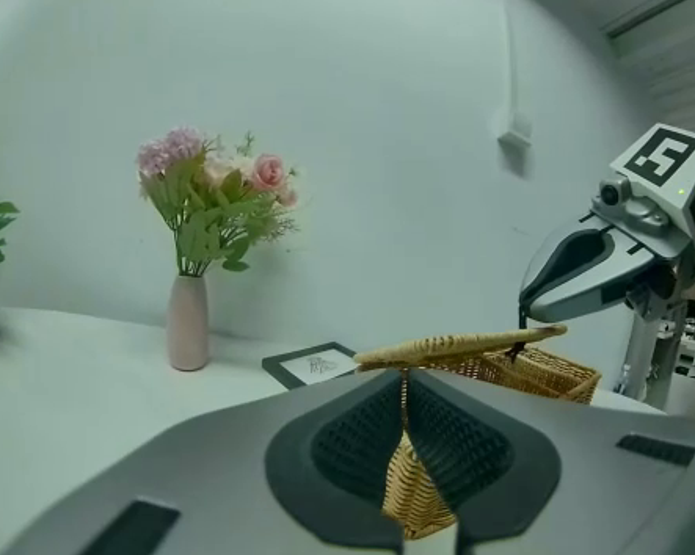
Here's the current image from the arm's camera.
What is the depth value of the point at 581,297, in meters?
About 0.12 m from the camera.

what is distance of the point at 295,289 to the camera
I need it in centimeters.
46 cm or so.

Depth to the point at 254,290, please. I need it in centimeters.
It's roughly 45 cm from the lens.

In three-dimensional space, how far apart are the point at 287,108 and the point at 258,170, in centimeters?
I get 28 cm.

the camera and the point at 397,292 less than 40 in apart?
yes

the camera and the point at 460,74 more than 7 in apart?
yes

